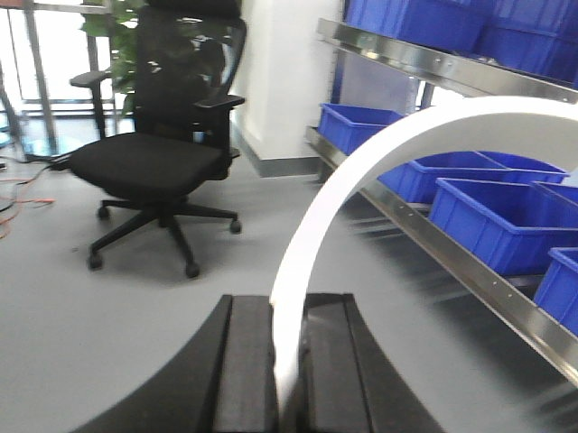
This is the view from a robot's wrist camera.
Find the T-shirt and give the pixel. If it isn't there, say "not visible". not visible
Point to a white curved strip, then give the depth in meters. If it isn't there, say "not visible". <379, 150>, 0.13 m
